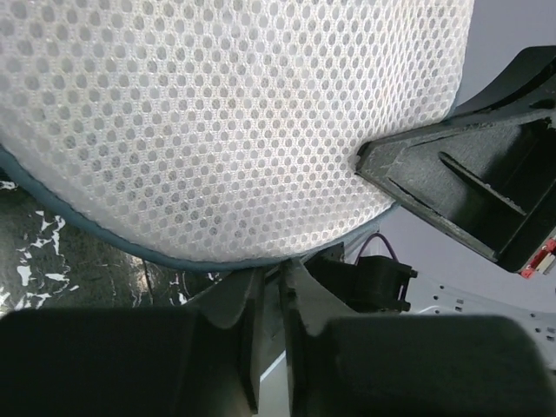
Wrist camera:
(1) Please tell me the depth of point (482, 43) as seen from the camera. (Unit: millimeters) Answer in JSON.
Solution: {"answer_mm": 592}
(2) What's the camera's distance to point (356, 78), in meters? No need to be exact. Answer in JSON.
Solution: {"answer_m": 0.12}
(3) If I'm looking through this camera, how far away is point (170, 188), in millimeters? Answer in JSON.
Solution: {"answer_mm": 100}
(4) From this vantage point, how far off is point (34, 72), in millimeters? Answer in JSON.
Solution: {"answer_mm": 76}
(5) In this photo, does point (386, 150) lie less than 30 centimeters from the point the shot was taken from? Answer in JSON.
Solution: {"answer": true}
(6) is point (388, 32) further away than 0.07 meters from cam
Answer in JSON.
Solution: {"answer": true}
